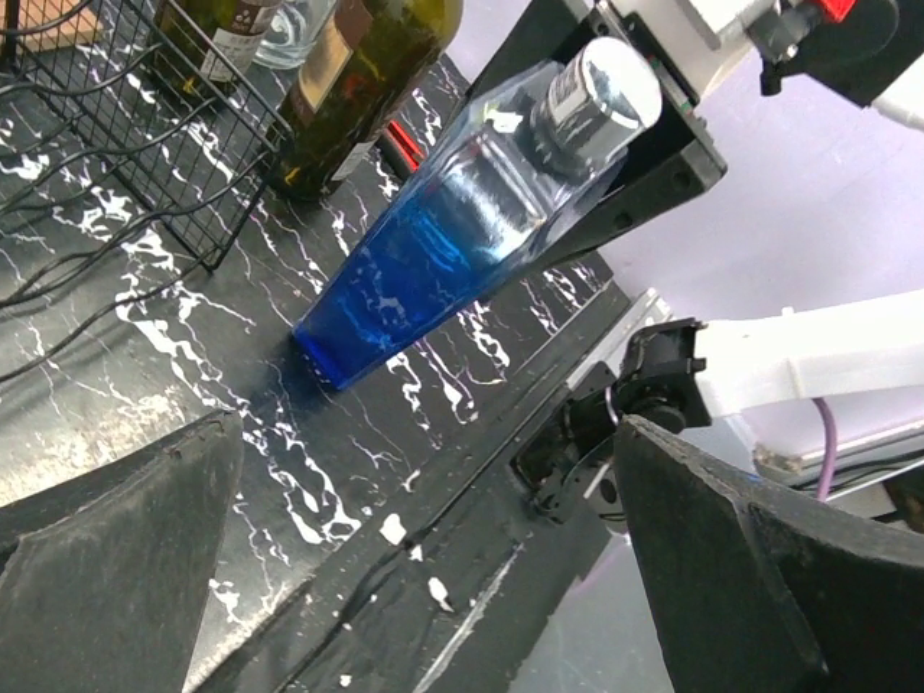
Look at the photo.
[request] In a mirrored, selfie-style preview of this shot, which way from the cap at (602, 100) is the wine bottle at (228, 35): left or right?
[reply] right
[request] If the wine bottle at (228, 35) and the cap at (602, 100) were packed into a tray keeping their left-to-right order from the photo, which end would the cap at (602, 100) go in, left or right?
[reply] right
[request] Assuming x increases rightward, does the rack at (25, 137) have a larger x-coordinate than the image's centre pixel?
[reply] no
